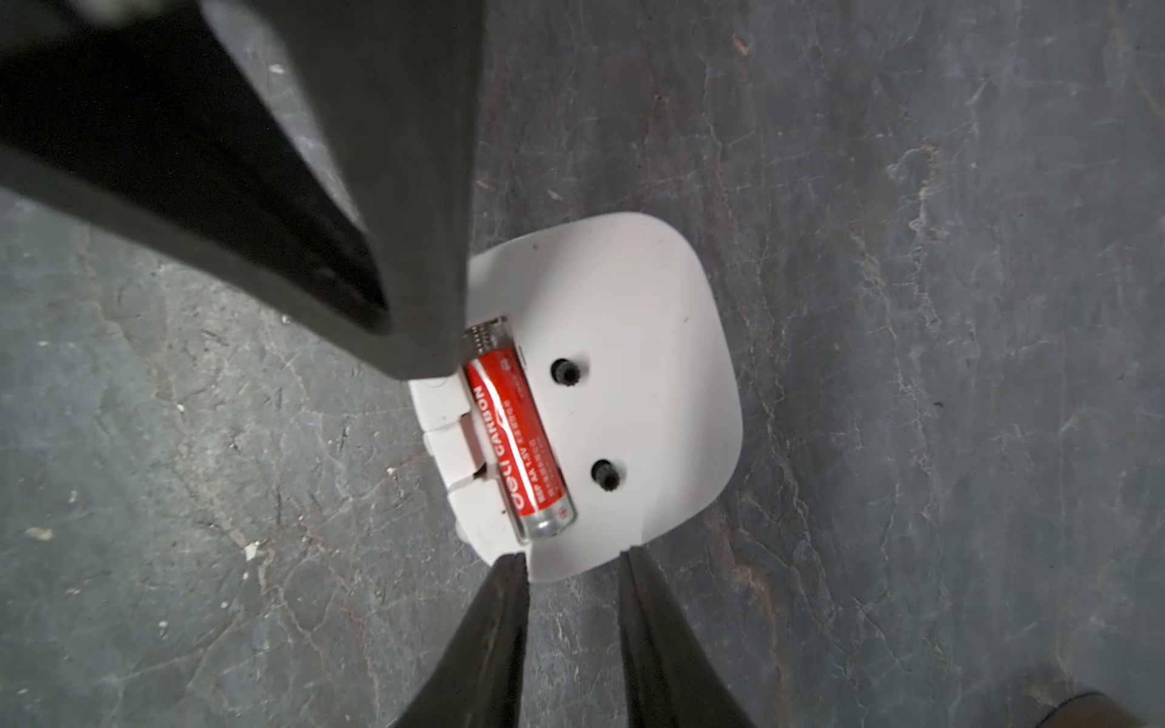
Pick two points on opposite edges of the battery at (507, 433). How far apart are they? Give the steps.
True span ~ 1.6 cm
Edges: (488, 440), (540, 421)
Span in pixels = sqrt((540 - 488)**2 + (440 - 421)**2) = 55 px
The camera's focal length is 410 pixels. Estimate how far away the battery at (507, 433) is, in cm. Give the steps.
Depth = focal length * true span / span in pixels = 410 * 1.6 / 55 = 11.9 cm
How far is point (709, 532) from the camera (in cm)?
16.8
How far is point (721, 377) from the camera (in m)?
0.131
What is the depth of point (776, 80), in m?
0.161
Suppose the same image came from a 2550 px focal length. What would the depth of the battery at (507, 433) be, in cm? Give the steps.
Depth = focal length * true span / span in pixels = 2550 * 1.6 / 55 = 74.2 cm
